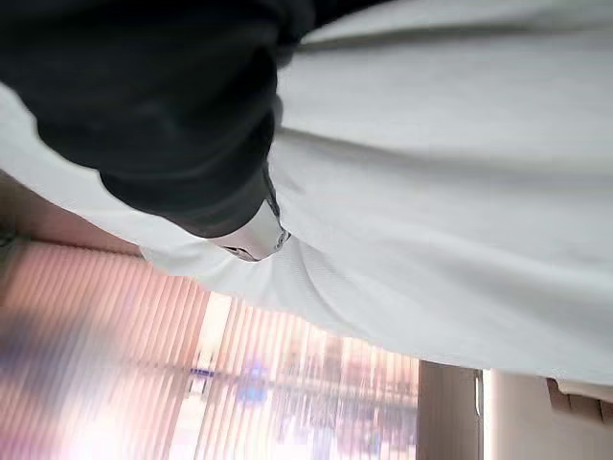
I want to know how far the spot at (548, 96) is from the camera. Report lengths in metres. Answer: 0.102 m
Check: the spot at (147, 130) nearer than 0.07 m to camera? (Y/N) Answer: N
What's the additional depth of the spot at (170, 158) compared with the spot at (23, 35)? Report lengths in metres. Answer: 0.036 m
